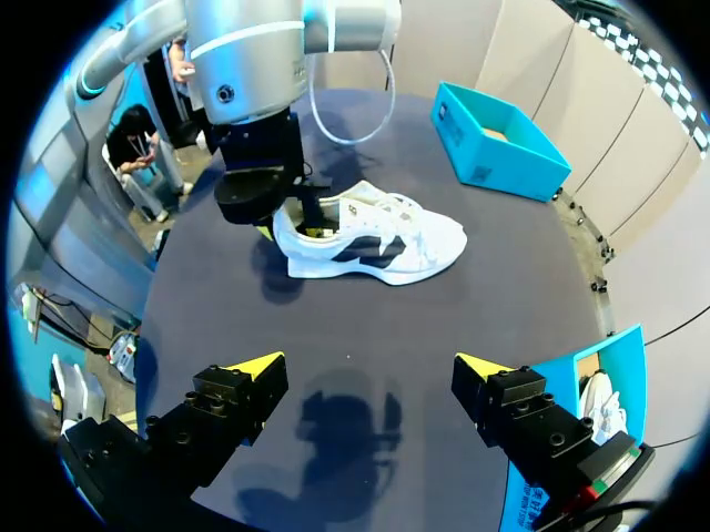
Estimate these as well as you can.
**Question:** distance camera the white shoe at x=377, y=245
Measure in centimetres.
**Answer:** about 30.0 centimetres

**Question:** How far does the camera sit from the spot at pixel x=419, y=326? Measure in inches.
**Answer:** about 12.9 inches

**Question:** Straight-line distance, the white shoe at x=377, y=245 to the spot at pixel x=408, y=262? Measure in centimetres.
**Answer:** about 5.6 centimetres

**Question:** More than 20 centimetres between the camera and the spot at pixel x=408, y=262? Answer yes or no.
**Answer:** yes

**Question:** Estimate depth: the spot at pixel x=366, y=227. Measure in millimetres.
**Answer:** about 275 millimetres

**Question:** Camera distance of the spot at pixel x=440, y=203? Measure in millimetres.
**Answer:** about 445 millimetres

